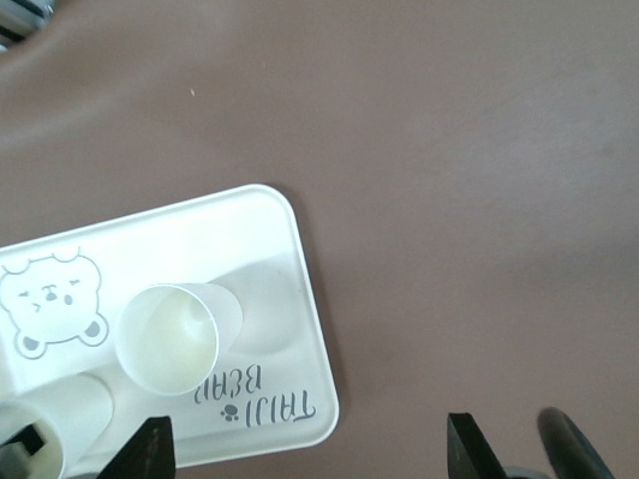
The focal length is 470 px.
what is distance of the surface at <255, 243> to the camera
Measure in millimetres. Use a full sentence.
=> Relative to the camera, the surface at <255, 243> sits at a depth of 391 millimetres.
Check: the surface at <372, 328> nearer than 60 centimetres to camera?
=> yes
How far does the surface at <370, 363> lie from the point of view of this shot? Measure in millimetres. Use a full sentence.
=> In this image, the depth of the surface at <370, 363> is roughly 381 millimetres.
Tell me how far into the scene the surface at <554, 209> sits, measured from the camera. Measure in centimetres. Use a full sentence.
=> In this image, the depth of the surface at <554, 209> is roughly 35.4 centimetres.
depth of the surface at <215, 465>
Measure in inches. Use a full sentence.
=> From the viewpoint of this photo, the surface at <215, 465> is 16.0 inches away.
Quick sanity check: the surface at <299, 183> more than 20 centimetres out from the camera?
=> yes
